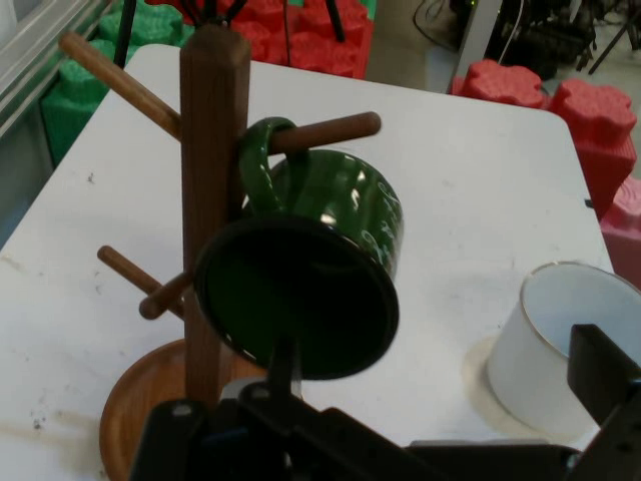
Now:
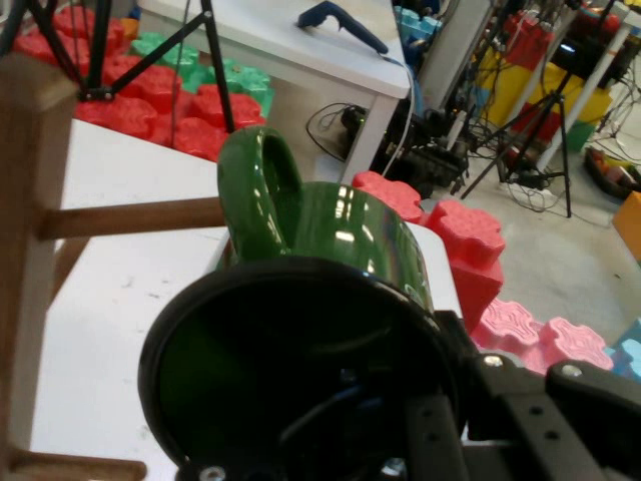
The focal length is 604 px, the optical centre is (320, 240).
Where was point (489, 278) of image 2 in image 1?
[620, 156]
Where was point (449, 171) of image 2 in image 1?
[573, 46]
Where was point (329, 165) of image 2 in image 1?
[441, 58]
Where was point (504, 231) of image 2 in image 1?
[634, 106]
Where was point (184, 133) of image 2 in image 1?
[298, 49]
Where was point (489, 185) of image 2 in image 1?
[620, 55]
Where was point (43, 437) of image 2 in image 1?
hidden
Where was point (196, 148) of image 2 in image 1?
[310, 62]
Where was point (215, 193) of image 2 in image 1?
[336, 105]
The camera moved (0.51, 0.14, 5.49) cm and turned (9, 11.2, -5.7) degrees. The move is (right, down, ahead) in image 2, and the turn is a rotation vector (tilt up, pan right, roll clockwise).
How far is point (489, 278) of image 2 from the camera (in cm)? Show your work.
Match in image 1: (620, 156)
Lens distortion: small
Corrected for the turn = (620, 156) rotated by (-9, -11.2, 5.7) degrees = (485, 276)
Shift in x = 485 - 489 = -4 px, too small to triangulate
Estimated depth ~ 98.2 cm
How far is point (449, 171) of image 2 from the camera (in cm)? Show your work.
Match in image 1: (573, 46)
Lens distortion: small
Corrected for the turn = (573, 46) rotated by (-9, -11.2, 5.7) degrees = (449, 173)
Shift in y = 173 - 171 = 2 px, too small to triangulate
Estimated depth ~ 212.7 cm
